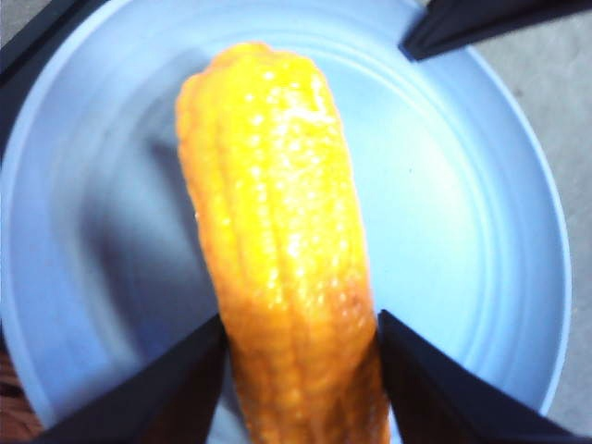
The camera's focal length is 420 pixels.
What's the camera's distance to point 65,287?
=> 12.8 centimetres.
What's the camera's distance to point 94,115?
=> 14.3 centimetres.
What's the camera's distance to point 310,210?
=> 10.2 centimetres.
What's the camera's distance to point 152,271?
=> 14.7 centimetres.
